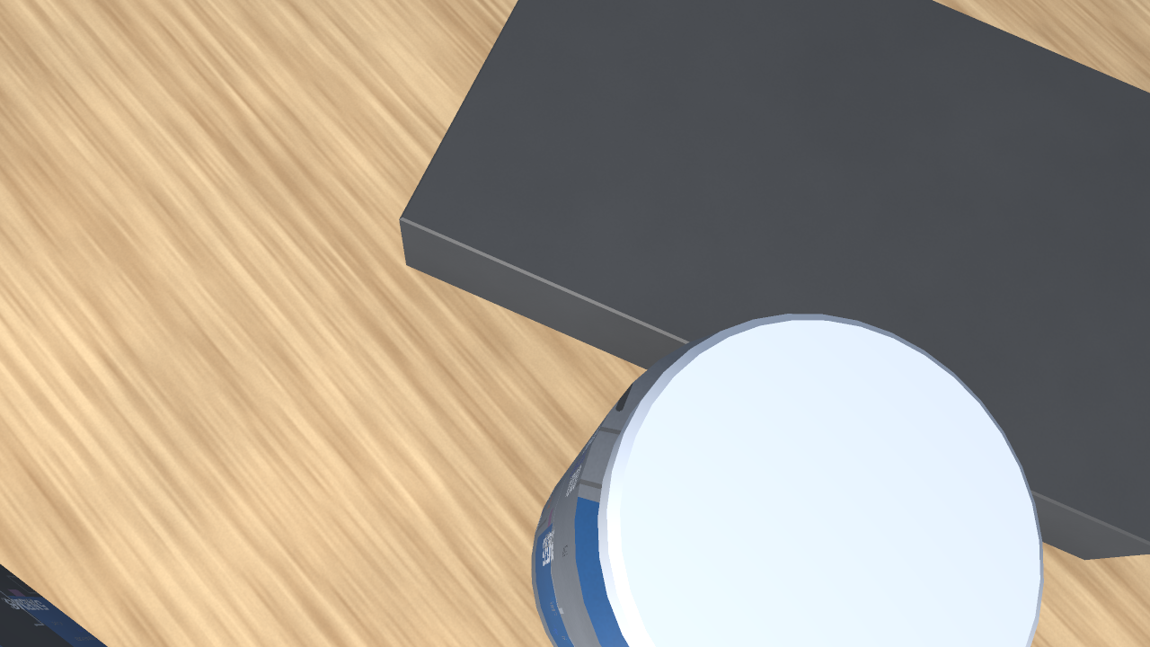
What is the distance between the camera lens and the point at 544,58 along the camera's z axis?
11.77 inches

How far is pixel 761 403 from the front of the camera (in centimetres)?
16.4

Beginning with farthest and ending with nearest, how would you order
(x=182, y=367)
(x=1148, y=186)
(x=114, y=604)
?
(x=1148, y=186) → (x=182, y=367) → (x=114, y=604)

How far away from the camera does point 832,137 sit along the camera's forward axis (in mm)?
303

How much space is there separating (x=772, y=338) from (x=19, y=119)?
0.28m

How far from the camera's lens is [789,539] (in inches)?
6.18

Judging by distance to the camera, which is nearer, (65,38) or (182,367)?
(182,367)

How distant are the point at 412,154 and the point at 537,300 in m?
0.08

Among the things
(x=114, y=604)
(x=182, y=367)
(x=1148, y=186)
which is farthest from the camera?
(x=1148, y=186)

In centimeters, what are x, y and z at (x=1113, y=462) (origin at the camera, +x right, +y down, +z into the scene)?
(17.0, 4.4, 27.8)

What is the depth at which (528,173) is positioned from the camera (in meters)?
0.28

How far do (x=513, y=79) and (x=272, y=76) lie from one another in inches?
3.88

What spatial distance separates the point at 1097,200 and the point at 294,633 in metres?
0.30

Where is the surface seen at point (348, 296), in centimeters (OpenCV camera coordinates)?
(-7.9, -0.9, 30.6)

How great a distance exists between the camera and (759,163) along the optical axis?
29.6 cm

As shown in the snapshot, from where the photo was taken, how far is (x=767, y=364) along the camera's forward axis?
0.548ft

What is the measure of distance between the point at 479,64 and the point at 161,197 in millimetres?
126

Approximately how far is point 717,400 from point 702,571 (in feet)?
0.10

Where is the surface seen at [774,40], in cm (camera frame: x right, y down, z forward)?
(7.1, -10.0, 31.3)

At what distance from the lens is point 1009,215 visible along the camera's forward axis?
0.991ft

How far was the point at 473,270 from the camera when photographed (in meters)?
0.29

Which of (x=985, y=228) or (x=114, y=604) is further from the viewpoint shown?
(x=985, y=228)
